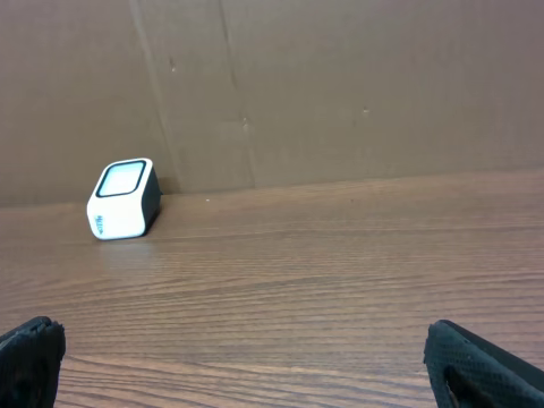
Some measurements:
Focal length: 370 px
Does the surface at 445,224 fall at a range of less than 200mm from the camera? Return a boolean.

false

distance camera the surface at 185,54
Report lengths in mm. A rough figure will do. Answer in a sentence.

Seen from the camera, the surface at 185,54 lies at a depth of 577mm.

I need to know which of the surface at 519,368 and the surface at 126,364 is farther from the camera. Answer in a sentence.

Of the surface at 519,368 and the surface at 126,364, the more remote from the camera is the surface at 126,364.

